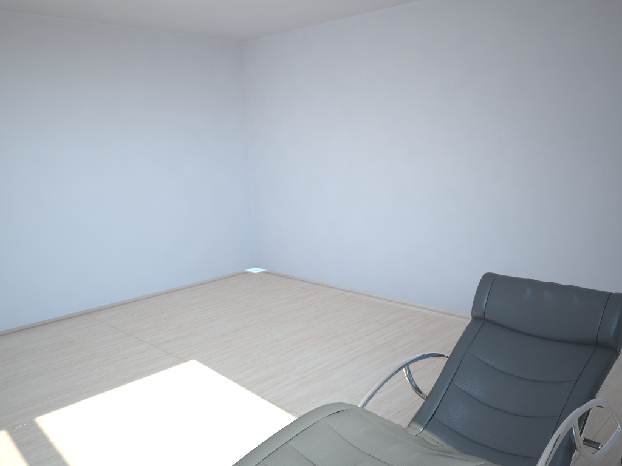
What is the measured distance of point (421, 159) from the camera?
5.18m

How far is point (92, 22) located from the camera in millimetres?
5375

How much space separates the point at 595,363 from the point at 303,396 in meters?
1.89

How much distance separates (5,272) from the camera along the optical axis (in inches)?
198

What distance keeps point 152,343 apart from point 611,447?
357cm

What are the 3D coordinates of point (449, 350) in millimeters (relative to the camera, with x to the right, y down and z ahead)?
(1118, 951, 4358)

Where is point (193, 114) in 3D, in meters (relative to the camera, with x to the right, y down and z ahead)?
(-1.38, -1.39, 6.31)

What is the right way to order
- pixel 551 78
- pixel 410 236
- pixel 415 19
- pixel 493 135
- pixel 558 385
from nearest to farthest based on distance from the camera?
1. pixel 558 385
2. pixel 551 78
3. pixel 493 135
4. pixel 415 19
5. pixel 410 236

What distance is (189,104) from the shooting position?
6251mm

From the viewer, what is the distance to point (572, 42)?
4.10 meters

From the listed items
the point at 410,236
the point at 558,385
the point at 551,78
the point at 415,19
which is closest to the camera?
the point at 558,385

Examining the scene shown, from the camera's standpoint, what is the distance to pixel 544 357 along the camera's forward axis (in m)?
2.60

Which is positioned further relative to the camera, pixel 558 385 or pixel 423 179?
pixel 423 179

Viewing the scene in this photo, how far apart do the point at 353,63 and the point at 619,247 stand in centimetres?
306

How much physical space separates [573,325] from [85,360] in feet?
12.0

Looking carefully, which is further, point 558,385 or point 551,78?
point 551,78

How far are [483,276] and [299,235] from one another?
12.2 feet

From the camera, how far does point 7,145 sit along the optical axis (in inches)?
194

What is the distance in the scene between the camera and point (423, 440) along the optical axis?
2050 millimetres

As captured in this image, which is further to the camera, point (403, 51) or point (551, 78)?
point (403, 51)

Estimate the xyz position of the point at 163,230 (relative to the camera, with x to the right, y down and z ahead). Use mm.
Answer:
(-1690, -24, 6179)

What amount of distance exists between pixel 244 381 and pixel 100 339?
1.71 m

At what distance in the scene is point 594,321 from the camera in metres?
2.54
